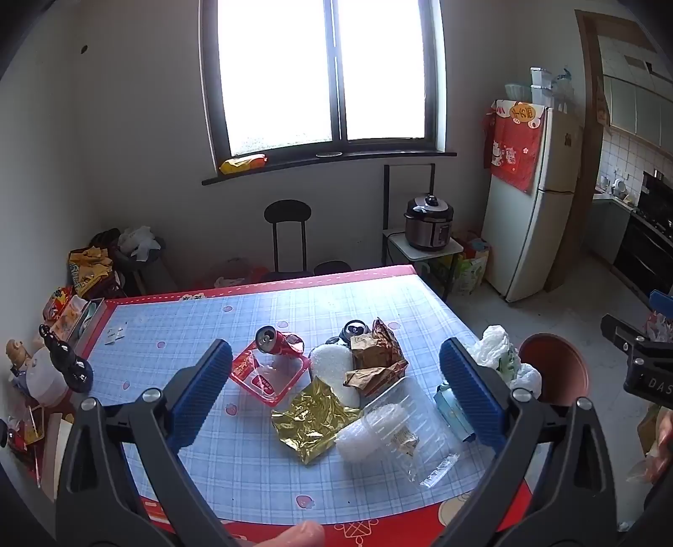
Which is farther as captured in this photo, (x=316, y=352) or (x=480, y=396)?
(x=316, y=352)

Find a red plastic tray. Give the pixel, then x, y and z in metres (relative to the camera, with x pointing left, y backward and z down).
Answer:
(269,375), at (0.133, -0.473, 0.210)

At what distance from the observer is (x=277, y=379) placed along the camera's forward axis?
0.48 meters

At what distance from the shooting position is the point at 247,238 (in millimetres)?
1470

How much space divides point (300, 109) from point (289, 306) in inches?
47.01

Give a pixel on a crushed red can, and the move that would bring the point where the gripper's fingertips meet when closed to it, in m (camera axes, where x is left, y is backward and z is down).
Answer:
[279, 342], offset (0.108, -0.335, 0.101)

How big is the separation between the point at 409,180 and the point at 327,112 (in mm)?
663

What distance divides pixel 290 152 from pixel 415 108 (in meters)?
0.90

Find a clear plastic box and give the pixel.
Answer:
(404, 429)

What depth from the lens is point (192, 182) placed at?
119.4 centimetres

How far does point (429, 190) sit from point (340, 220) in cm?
65.1

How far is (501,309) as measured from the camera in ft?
5.13

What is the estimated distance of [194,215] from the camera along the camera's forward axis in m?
1.29

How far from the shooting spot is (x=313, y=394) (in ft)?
1.41

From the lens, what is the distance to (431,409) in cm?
40.3

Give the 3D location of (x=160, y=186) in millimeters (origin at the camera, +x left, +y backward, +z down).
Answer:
(980, -1140, -464)

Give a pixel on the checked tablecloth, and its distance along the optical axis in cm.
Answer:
[202,320], 64.4 cm

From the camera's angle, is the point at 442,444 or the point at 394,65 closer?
the point at 442,444

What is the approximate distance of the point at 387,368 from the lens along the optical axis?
43.7 cm

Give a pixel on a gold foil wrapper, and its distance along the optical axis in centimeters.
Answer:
[312, 419], 40.5 centimeters

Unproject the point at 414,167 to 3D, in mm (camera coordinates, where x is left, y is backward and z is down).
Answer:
(-494, -1504, -648)

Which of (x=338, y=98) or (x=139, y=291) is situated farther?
(x=338, y=98)
